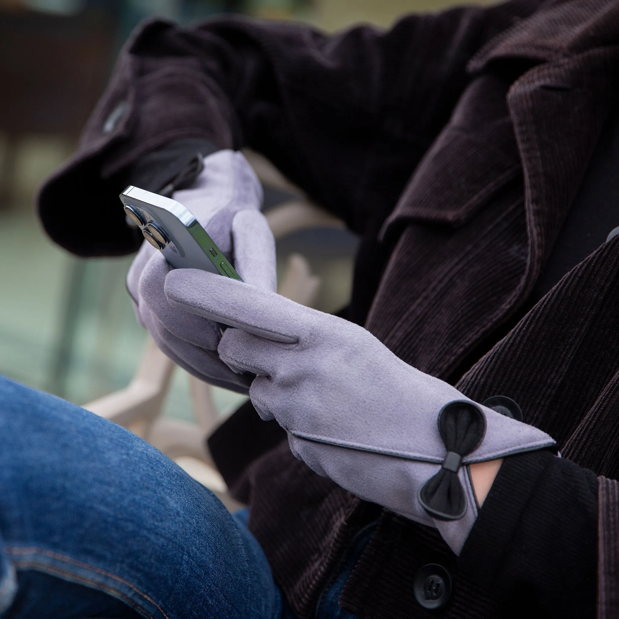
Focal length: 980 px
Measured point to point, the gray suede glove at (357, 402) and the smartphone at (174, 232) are 13.2 centimetres apart.
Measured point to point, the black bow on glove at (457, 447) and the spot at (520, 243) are 19.5 centimetres apart.
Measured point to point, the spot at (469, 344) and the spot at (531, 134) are 15.8 centimetres apart.
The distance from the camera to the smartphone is 52.0 centimetres.
